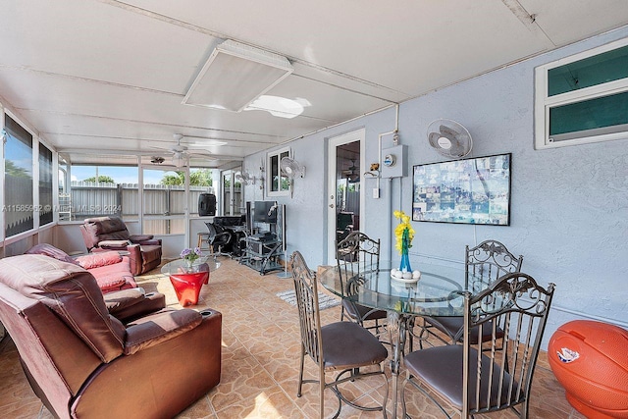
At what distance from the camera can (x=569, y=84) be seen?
6.95 feet

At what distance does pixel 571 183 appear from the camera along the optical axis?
2.11 meters

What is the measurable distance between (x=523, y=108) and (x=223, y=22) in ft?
8.02

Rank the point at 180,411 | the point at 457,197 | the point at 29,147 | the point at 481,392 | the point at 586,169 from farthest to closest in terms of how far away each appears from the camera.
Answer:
the point at 29,147
the point at 457,197
the point at 586,169
the point at 180,411
the point at 481,392

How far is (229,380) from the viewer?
80.6 inches

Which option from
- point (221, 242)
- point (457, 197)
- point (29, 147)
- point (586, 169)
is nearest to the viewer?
point (586, 169)

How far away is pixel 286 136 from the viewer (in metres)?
5.16

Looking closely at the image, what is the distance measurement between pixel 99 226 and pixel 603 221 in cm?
663

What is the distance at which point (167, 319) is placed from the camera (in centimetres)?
164

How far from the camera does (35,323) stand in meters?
1.13

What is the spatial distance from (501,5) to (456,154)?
1218 millimetres

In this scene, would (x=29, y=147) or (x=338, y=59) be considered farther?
(x=29, y=147)

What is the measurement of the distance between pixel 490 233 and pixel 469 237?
195 mm

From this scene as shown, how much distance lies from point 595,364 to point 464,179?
5.36 ft

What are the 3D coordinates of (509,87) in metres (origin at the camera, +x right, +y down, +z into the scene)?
(1.70, -1.06, 2.41)

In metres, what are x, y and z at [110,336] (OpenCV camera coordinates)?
(-0.99, 0.61, 1.35)

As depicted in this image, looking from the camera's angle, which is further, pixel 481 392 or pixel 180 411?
pixel 180 411

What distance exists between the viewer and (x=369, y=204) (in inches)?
148

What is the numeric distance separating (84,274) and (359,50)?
90.3 inches

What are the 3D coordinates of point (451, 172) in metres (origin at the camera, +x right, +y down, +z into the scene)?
(1.39, -0.38, 2.80)

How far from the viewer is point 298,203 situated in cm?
526

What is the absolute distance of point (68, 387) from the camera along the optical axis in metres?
1.26
